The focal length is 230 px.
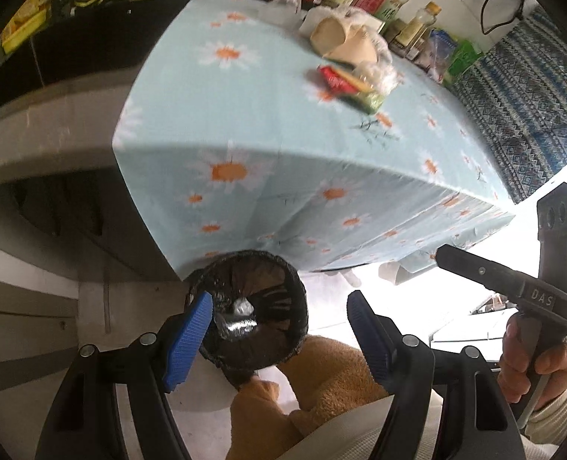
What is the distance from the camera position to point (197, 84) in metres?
0.142

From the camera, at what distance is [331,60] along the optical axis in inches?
9.02

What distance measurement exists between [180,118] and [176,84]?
4.2 cm

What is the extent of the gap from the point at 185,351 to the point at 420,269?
0.878 m

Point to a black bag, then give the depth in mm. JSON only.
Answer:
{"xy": [273, 285], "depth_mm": 525}

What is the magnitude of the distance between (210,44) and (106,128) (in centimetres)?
13.9

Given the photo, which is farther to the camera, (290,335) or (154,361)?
(290,335)

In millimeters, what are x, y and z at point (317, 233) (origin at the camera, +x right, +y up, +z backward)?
(51, -5, -341)

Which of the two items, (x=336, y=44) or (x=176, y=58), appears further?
(x=336, y=44)

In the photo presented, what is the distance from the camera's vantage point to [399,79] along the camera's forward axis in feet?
1.006

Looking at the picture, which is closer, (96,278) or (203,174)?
(203,174)

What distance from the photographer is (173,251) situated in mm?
320

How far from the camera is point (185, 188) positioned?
0.564 ft

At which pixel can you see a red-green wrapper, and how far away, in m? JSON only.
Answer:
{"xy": [349, 88], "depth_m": 0.181}

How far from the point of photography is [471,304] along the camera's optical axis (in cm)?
152.7

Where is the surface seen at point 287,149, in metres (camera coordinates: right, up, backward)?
(0.002, 0.054, -0.149)

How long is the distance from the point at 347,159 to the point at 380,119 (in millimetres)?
94

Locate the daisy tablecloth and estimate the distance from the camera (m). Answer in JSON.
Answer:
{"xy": [224, 109], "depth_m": 0.141}

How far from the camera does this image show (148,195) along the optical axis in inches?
6.53

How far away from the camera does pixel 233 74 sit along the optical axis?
159 mm

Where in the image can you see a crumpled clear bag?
(379, 74)
